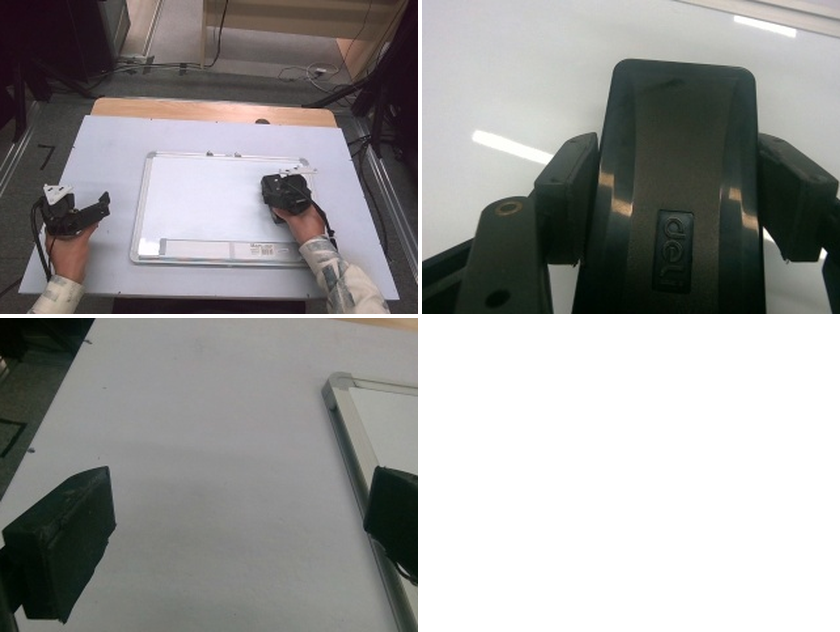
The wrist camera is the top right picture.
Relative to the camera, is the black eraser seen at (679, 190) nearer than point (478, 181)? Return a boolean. true
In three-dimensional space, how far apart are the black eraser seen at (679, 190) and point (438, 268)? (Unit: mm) 59 millimetres
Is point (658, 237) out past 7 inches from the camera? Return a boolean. false
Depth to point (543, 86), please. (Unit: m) 0.138 metres
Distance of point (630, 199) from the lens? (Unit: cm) 7.8 centimetres
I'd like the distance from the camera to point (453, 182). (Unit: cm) 12.3 centimetres
